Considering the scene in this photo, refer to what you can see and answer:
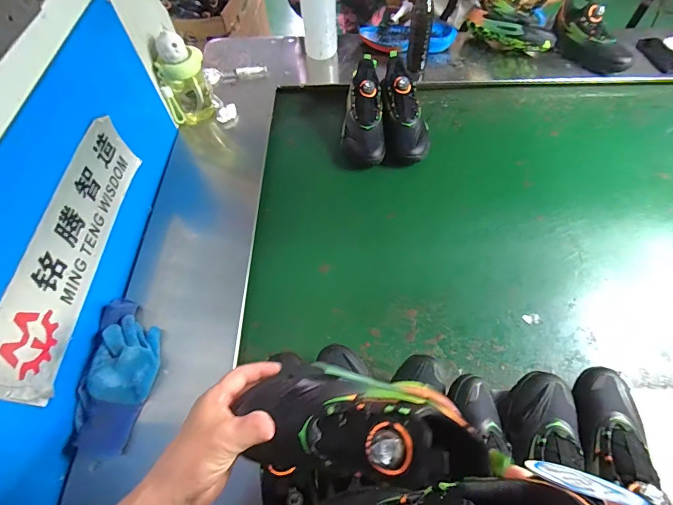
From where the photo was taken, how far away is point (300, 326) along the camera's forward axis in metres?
0.705

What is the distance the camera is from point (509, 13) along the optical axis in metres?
1.004

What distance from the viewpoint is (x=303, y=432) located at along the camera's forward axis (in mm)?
336

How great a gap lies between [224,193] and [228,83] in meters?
0.321

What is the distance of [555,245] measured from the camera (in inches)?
31.63

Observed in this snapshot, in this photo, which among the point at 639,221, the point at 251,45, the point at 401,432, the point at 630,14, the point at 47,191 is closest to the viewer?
the point at 401,432

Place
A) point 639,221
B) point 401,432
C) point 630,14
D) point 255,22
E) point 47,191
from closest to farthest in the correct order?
point 401,432, point 47,191, point 639,221, point 630,14, point 255,22

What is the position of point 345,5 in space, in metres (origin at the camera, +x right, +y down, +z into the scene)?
(0.038, -0.993, 1.475)

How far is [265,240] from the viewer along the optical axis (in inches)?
30.78

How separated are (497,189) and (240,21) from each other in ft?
5.194

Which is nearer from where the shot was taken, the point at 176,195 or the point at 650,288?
the point at 650,288

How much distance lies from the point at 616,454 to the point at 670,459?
242 mm

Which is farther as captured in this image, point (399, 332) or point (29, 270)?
point (399, 332)

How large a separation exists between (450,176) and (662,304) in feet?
1.627

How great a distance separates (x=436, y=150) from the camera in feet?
3.119

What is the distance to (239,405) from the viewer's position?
35.4 centimetres

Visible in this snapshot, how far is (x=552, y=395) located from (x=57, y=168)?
829 millimetres

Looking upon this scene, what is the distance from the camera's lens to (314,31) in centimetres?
100.9

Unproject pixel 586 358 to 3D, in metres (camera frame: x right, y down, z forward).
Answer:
(0.459, 0.194, 0.668)

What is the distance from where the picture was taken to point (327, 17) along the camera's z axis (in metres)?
0.994

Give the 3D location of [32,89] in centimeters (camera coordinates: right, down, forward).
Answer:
(-43.3, -23.2, 52.8)

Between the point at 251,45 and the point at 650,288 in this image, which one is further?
the point at 251,45

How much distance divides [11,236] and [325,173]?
0.591 meters
